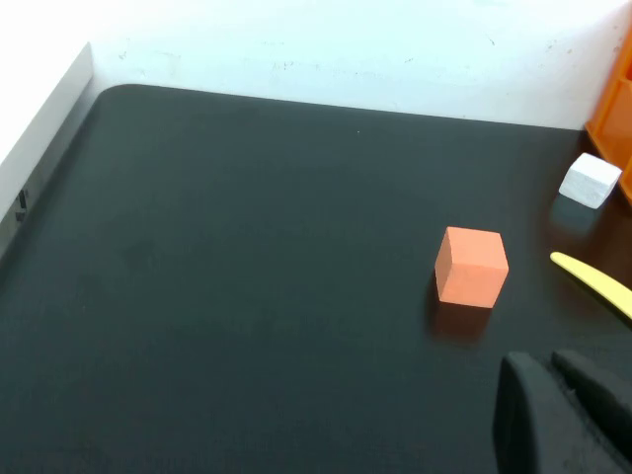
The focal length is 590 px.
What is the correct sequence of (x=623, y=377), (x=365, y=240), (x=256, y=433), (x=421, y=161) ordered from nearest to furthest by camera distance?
(x=256, y=433) < (x=623, y=377) < (x=365, y=240) < (x=421, y=161)

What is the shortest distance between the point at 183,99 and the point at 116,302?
0.282 meters

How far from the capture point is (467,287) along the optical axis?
39.5cm

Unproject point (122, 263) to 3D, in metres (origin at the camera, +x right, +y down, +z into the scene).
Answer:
(-0.128, 0.012, 0.405)

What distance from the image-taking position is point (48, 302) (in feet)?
1.221

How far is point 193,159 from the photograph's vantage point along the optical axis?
0.512m

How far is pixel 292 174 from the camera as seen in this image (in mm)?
510

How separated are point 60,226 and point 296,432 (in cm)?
23.3

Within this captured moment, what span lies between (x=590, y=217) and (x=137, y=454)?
0.398 m

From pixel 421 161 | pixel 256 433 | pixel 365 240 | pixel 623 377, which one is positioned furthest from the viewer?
pixel 421 161

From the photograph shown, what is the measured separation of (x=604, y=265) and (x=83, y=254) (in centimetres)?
38.0

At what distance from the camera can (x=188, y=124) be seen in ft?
1.828

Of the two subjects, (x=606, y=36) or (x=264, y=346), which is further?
(x=606, y=36)

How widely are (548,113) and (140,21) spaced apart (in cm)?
41.7

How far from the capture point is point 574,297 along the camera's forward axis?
1.389 feet

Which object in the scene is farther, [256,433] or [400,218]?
[400,218]

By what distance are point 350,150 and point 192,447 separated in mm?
323

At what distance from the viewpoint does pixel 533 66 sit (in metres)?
0.588

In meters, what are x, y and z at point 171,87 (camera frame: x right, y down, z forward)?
(-0.145, -0.162, 0.616)

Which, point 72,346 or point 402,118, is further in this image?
point 402,118

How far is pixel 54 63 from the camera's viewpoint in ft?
1.839

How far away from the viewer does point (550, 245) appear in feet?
1.534

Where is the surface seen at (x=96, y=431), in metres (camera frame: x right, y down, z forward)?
(-0.111, 0.096, 0.309)
